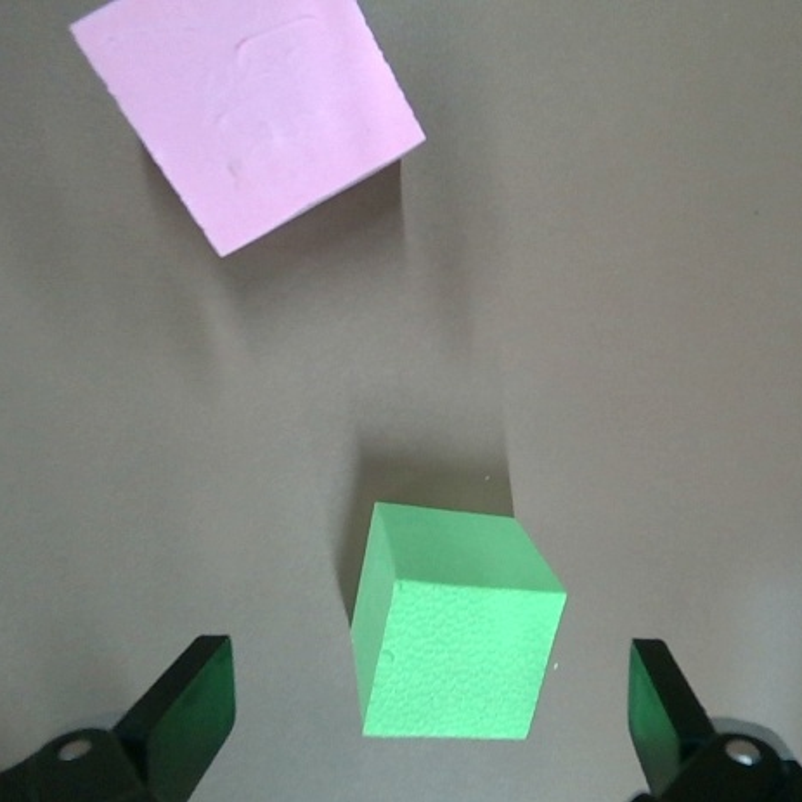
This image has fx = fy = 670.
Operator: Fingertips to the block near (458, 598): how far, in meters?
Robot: about 0.05 m
